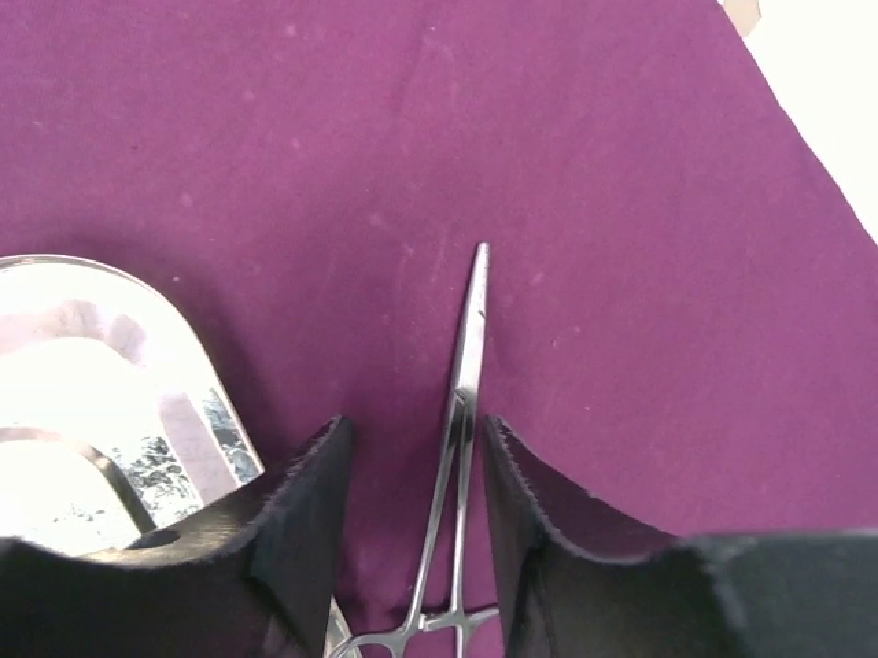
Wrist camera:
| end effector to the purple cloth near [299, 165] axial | 0.041 m |
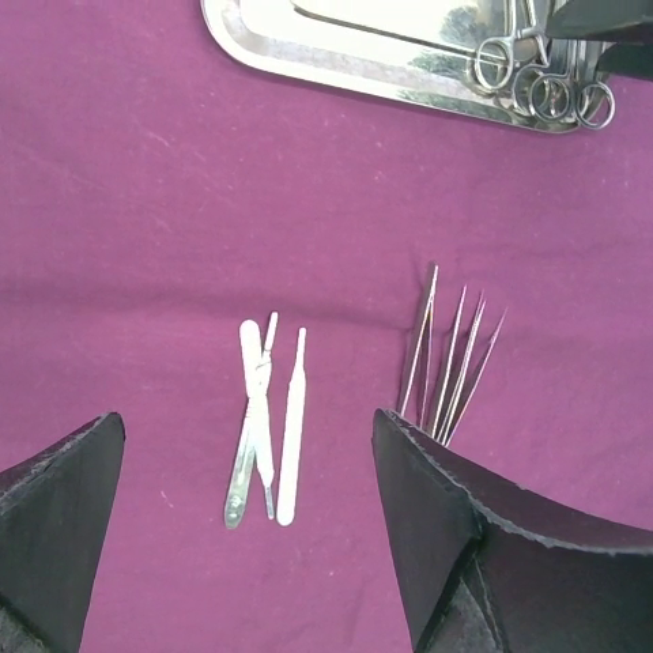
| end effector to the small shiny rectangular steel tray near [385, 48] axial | 0.238 m |
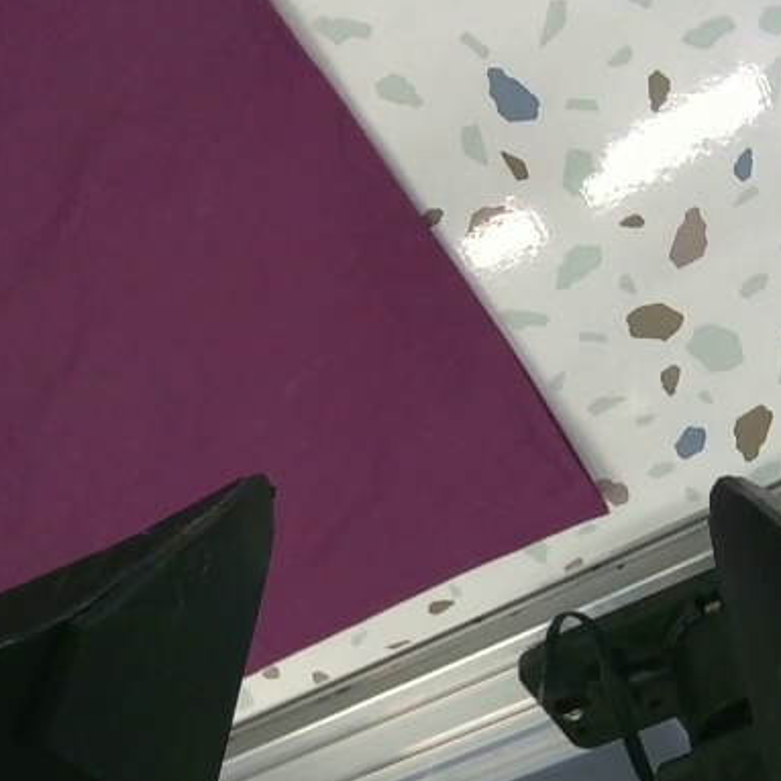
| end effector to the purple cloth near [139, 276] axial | 0.145 m |
